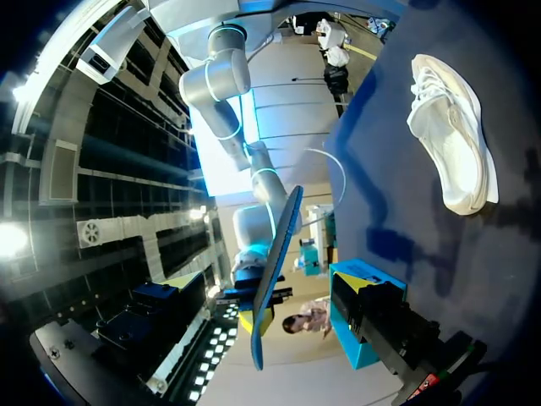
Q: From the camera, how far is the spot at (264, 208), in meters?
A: 0.469m
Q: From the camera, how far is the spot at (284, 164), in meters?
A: 2.204m
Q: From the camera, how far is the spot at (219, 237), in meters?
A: 6.114m
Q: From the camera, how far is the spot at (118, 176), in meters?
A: 2.745m
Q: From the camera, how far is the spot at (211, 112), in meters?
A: 0.428m
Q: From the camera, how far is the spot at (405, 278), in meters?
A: 0.364m
